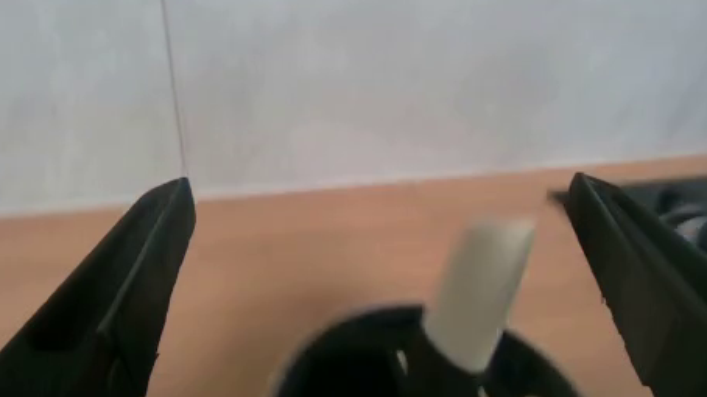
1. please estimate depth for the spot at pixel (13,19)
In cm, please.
About 52.5 centimetres.
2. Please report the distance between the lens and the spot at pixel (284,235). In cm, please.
Somewhere near 62.4 centimetres.
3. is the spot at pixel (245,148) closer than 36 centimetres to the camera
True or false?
False
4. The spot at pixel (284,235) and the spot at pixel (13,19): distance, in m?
Somewhere around 0.371 metres.
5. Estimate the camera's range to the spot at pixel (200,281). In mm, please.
It's 543 millimetres away.
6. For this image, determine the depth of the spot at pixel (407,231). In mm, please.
It's 680 millimetres away.
